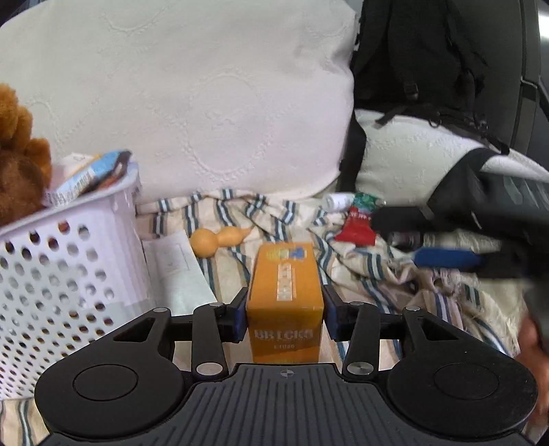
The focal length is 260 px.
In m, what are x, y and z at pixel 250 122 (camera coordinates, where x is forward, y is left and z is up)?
(0.368, 0.044, 0.167)

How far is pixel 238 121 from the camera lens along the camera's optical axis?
1.177 ft

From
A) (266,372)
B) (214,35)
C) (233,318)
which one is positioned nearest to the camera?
(266,372)

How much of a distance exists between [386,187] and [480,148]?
0.643 ft

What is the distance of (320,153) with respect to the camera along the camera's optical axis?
18.00 inches

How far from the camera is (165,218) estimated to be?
0.354 m

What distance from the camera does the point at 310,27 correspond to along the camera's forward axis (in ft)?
1.113

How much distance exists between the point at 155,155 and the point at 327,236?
0.278 meters

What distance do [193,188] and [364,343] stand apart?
1.162 ft

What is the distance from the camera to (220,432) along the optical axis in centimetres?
3.9

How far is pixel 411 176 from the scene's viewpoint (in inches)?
15.43

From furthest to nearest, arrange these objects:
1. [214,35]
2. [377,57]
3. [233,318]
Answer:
1. [377,57]
2. [214,35]
3. [233,318]

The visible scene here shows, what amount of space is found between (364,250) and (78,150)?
0.448 metres

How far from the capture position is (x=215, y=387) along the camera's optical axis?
54 mm

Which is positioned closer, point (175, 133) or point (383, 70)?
point (175, 133)

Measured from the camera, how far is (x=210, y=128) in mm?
346

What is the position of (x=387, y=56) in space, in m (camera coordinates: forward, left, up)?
(0.435, -0.245, 0.396)

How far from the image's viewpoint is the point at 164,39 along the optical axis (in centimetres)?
26.8

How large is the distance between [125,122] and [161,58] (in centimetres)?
10.8

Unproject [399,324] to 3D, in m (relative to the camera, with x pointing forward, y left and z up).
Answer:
(0.084, -0.045, -0.035)

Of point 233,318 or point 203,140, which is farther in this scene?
point 203,140

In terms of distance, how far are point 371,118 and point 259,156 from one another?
262 mm

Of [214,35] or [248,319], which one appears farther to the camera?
[214,35]
